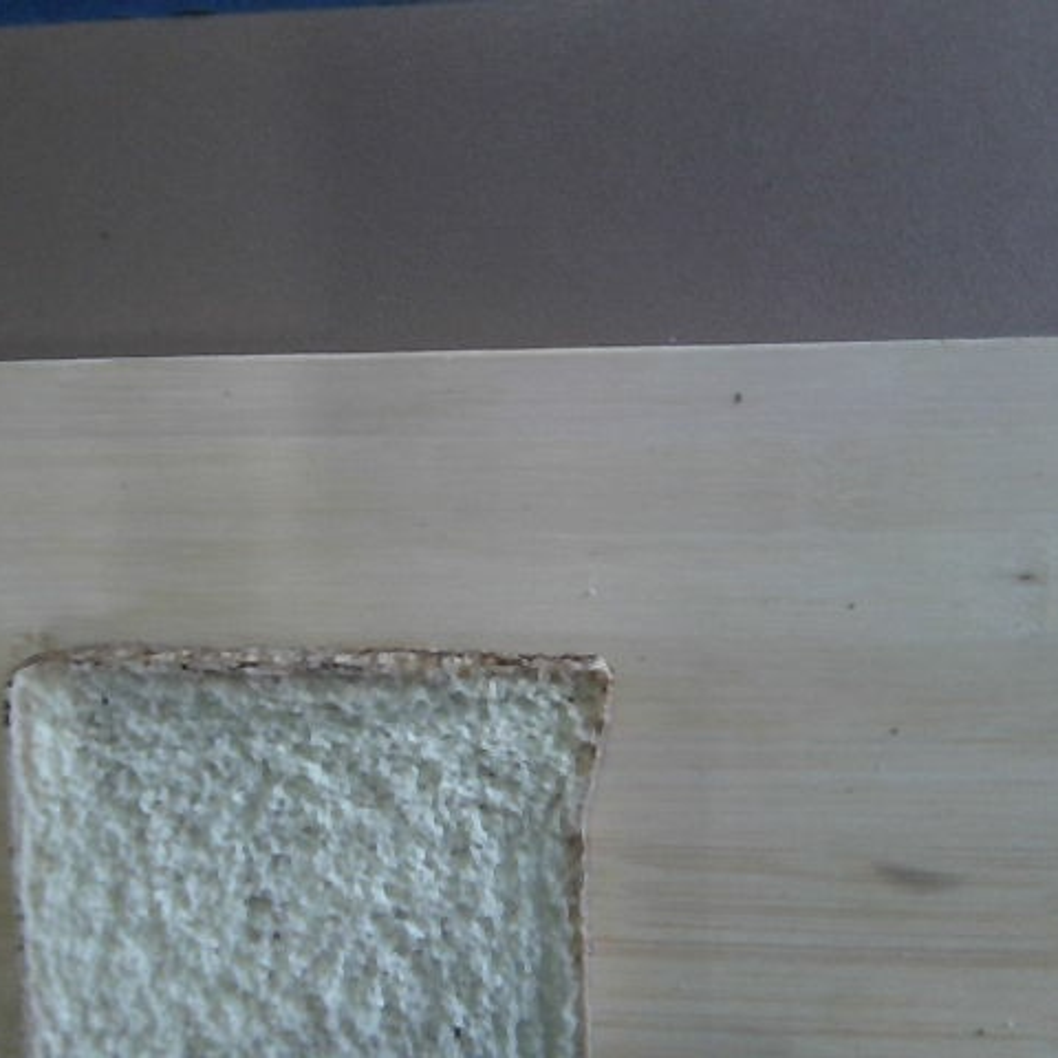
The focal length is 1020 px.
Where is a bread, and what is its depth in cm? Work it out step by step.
Pixel: (283, 849)
Edge pixels: (14, 851), (583, 851)
Size in pixels = 583 - 14 = 569 px
Actual size ≈ 10.7 cm
Distance from the camera = focal length × actual size / size in pixels = 1020 × 10.7 / 569 = 19.2 cm
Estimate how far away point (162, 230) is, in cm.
21.6
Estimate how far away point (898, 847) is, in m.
0.19
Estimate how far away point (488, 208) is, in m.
0.21
